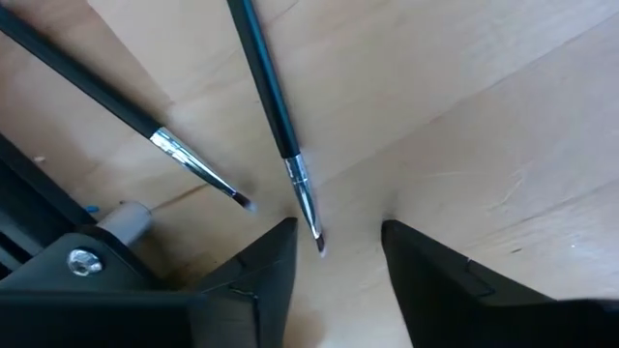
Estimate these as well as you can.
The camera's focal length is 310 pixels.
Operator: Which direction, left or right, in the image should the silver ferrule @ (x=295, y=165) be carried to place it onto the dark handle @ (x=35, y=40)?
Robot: left
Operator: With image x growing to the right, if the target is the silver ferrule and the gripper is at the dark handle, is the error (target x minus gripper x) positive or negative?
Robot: positive
